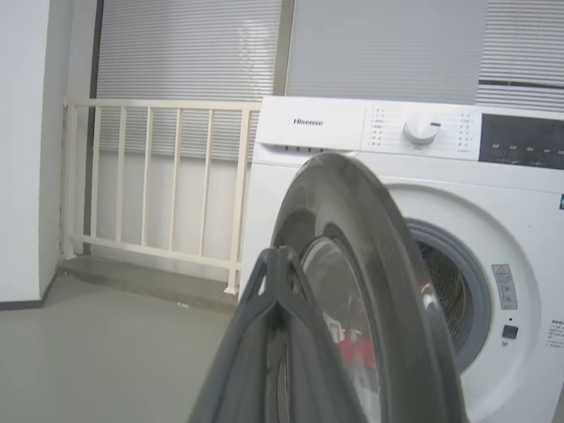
Is the cream railing @ [157, 175] or the point at [457, 167] the nearer one?
The point at [457, 167].
Could you check if the point at [407, 45] is closer to the camera than 1.8 meters?
Yes.
Range to the point at [118, 295]?
1.33 meters.
Has the point at [168, 59] got more than 1.1 meters of space between it and the camera?
Yes.
From the camera's point of view, which is nearer: the point at [549, 87] or the point at [107, 116]?
The point at [549, 87].
